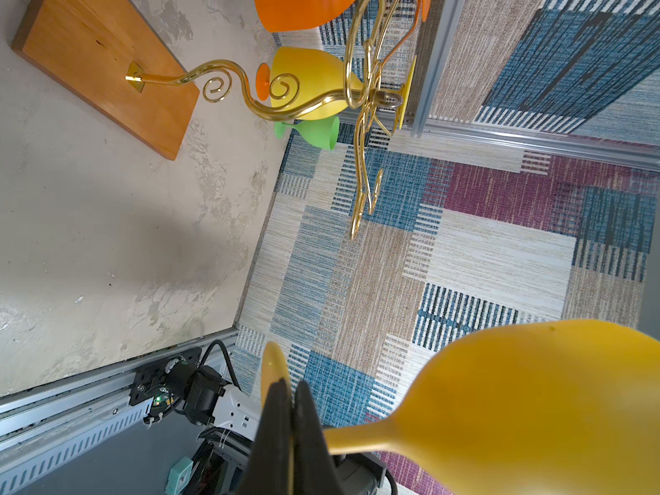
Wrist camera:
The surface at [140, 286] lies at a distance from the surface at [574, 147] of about 104.2 cm.
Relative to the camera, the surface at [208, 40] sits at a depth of 44.5 cm.
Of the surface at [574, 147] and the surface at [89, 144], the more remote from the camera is the surface at [574, 147].
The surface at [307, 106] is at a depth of 26.4 cm.
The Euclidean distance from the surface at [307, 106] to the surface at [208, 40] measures 33.4 cm.
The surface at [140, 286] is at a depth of 43.7 cm.
